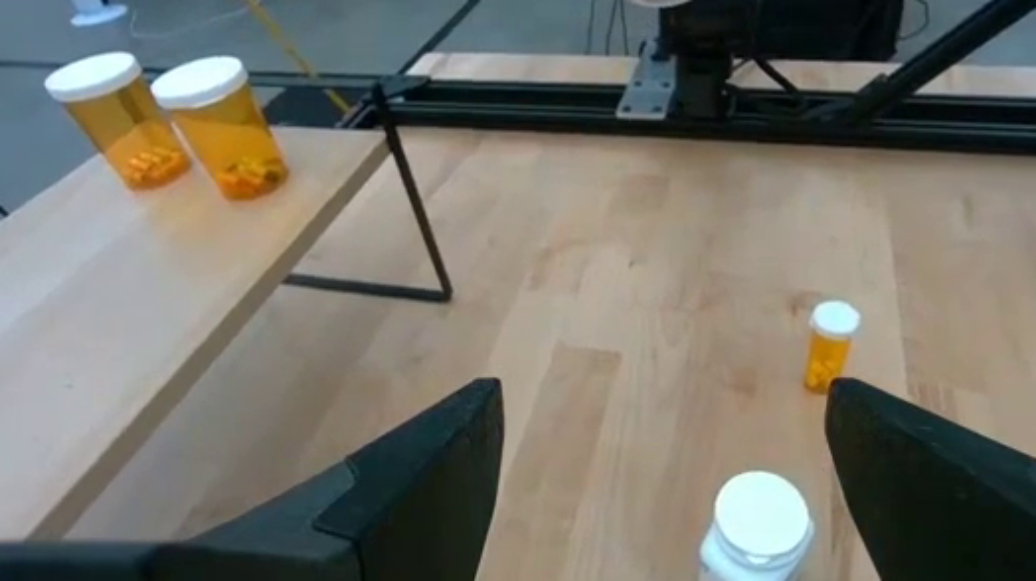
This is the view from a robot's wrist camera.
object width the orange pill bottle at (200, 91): 4cm
